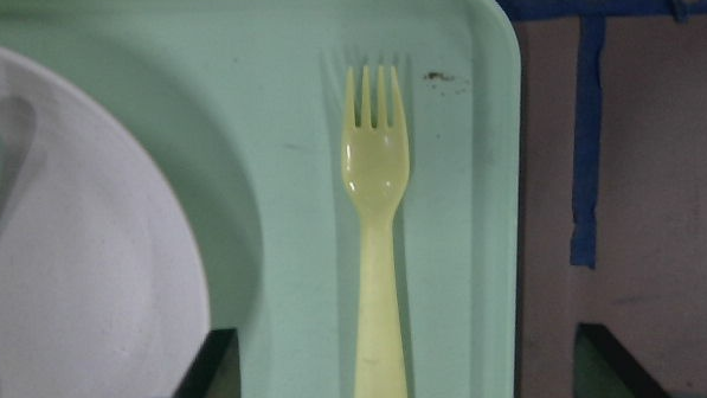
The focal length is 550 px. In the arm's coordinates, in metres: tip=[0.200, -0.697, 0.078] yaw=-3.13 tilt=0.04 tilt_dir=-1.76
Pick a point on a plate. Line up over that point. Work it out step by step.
Plate: pixel (95, 316)
Where the gripper would land: (392, 278)
Error right in the picture ≈ -0.118 m
Error up in the picture ≈ -0.014 m
Picture right, in the arm's axes = (cos(yaw), sin(yaw)) = (cos(-3.13), sin(-3.13)) = (-1.000, -0.012)
Picture up, in the arm's axes = (-sin(yaw), cos(yaw)) = (0.012, -1.000)
Move = error right · picture right + error up · picture up = -0.118 · (-1.000, -0.012) + (-0.014) · (0.012, -1.000) = (0.118, 0.015) m
New position = tip + move = (0.200, -0.697) + (0.118, 0.015) = (0.318, -0.682) m
Length of the move = √(0.118² + 0.015²) = 0.119 m
Already lined up (within 0.02 m)? 0.119 ≥ 0.02, so no
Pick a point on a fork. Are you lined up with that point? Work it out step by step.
Fork: pixel (374, 151)
Where the gripper would land: (392, 278)
Error right in the picture ≈ -0.005 m
Error up in the picture ≈ 0.050 m
Picture right, in the arm's axes = (cos(yaw), sin(yaw)) = (cos(-3.13), sin(-3.13)) = (-1.000, -0.012)
Picture up, in the arm's axes = (-sin(yaw), cos(yaw)) = (0.012, -1.000)
Move = error right · picture right + error up · picture up = -0.005 · (-1.000, -0.012) + 0.050 · (0.012, -1.000) = (0.006, -0.050) m
New position = tip + move = (0.200, -0.697) + (0.006, -0.050) = (0.206, -0.747) m
Length of the move = √(0.006² + (-0.050)²) = 0.050 m
Lined up (within 0.02 m)? 0.050 ≥ 0.02, so no
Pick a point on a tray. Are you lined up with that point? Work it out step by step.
Tray: pixel (222, 70)
Where the gripper would land: (392, 278)
Error right in the picture ≈ -0.062 m
Error up in the picture ≈ 0.082 m
Picture right, in the arm's axes = (cos(yaw), sin(yaw)) = (cos(-3.13), sin(-3.13)) = (-1.000, -0.012)
Picture up, in the arm's axes = (-sin(yaw), cos(yaw)) = (0.012, -1.000)
Move = error right · picture right + error up · picture up = -0.062 · (-1.000, -0.012) + 0.082 · (0.012, -1.000) = (0.063, -0.081) m
New position = tip + move = (0.200, -0.697) + (0.063, -0.081) = (0.263, -0.778) m
Length of the move = √(0.063² + (-0.081)²) = 0.103 m
Lined up (within 0.02 m)? 0.103 ≥ 0.02, so no
